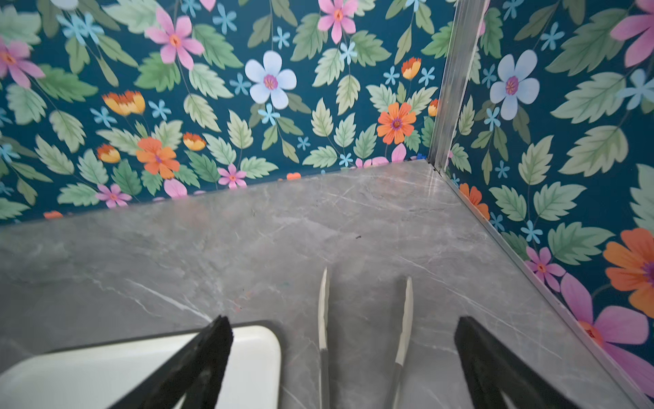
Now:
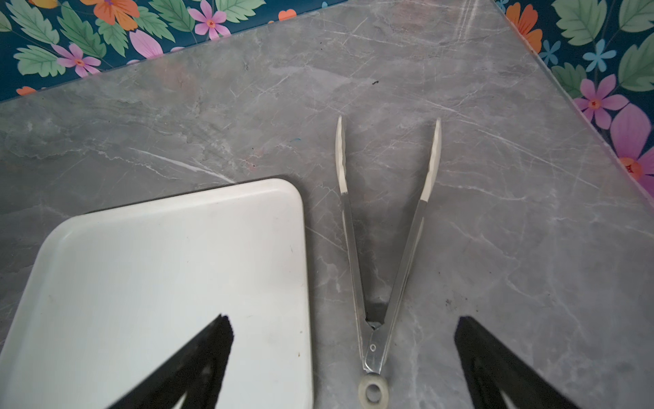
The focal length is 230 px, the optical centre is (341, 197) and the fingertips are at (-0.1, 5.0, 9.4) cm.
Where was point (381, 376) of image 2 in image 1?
out of view
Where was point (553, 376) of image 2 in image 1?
out of view
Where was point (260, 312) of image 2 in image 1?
out of view
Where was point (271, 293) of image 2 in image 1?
out of view
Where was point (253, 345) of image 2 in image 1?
out of view
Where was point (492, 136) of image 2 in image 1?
[458, 295]
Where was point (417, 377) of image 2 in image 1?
out of view
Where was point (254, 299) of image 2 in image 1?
out of view
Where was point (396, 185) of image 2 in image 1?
[374, 341]
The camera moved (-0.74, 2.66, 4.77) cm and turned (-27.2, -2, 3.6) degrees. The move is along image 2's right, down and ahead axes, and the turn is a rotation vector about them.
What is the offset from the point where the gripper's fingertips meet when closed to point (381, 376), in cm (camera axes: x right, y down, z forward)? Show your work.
In image 1: out of view, so can't triangulate
Depth ≈ 17.6 cm
Right of the camera ≈ 3.0 cm
Down from the camera ≈ 12.9 cm
From the fingertips = (right, down, depth) − fingertips = (3.0, 12.9, 17.6) − (-0.1, 5.0, 9.4) = (3.1, 7.9, 8.2) cm
Between the fingers? no
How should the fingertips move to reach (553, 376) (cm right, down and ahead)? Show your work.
In image 1: out of view, so can't triangulate
Depth ≈ 17.2 cm
Right of the camera ≈ 15.8 cm
Down from the camera ≈ 12.7 cm
From the fingertips = (right, down, depth) − fingertips = (15.8, 12.7, 17.2) − (-0.1, 5.0, 9.4) = (15.9, 7.7, 7.8) cm
Between the fingers? no
